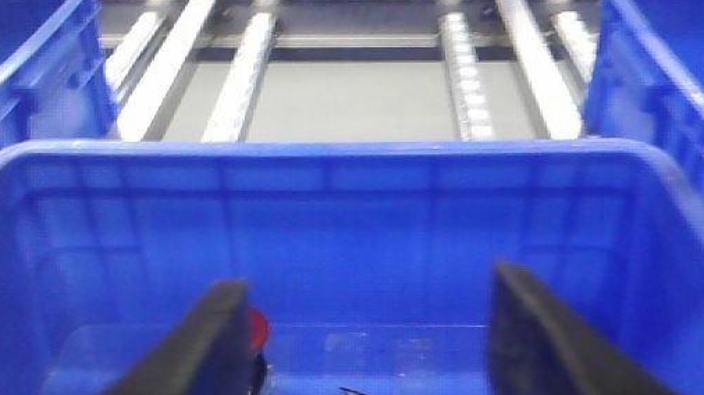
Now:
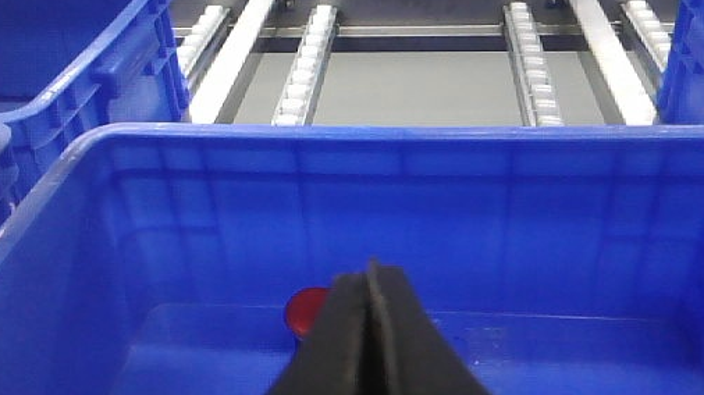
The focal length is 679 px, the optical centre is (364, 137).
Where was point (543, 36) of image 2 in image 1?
[477, 47]
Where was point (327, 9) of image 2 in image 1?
[265, 18]
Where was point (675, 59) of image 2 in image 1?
[598, 71]
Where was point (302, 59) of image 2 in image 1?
[238, 70]
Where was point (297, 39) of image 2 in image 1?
[232, 50]
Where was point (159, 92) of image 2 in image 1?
[85, 105]
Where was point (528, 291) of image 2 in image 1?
[453, 302]
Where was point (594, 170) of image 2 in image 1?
[512, 183]
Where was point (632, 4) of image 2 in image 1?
[562, 17]
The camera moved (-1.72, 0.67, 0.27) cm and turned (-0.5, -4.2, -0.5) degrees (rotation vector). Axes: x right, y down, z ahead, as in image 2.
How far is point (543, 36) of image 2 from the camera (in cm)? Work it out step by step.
In image 1: (477, 47)
Lens distortion: small
Corrected for the turn = (477, 47) rotated by (0.5, 4.2, 0.5) degrees = (530, 41)
Shift in x = 530 − 543 = -13 px
Pixels from centre = 530 − 364 = 166 px
Depth = (focal length × move right − pixels from centre × move ahead) ÷ shift = (679 × (-1.72) − 166 × 0.27) ÷ (-13) = (-1167.88 − 44.82) ÷ (-13) = -1212.7 ÷ (-13) = 93.3 cm
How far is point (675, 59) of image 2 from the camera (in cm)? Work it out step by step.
In image 1: (598, 71)
Lens distortion: small
Corrected for the turn = (598, 71) rotated by (0.5, 4.2, 0.5) degrees = (656, 65)
Shift in x = 656 − 675 = -19 px
Pixels from centre = 656 − 364 = 292 px
Depth = (focal length × move right − pixels from centre × move ahead) ÷ shift = (679 × (-1.72) − 292 × 0.27) ÷ (-19) = (-1167.88 − 78.84) ÷ (-19) = -1246.72 ÷ (-19) = 65.6 cm
